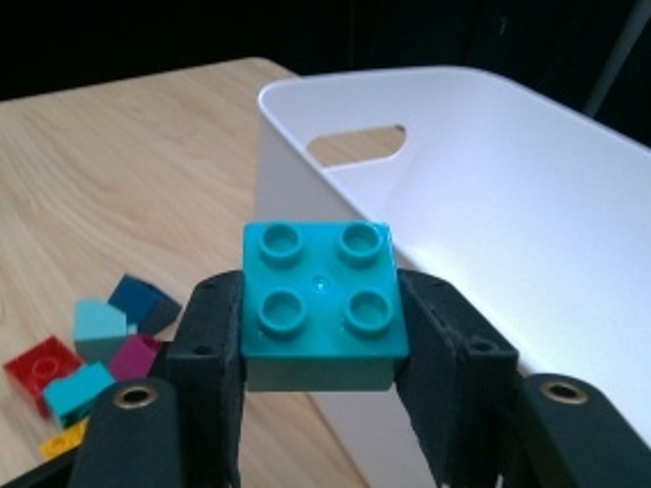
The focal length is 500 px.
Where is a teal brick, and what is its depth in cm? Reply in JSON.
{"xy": [319, 301], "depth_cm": 9.8}
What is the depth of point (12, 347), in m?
0.30
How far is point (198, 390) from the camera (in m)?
0.07
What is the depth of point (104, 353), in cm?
28.4
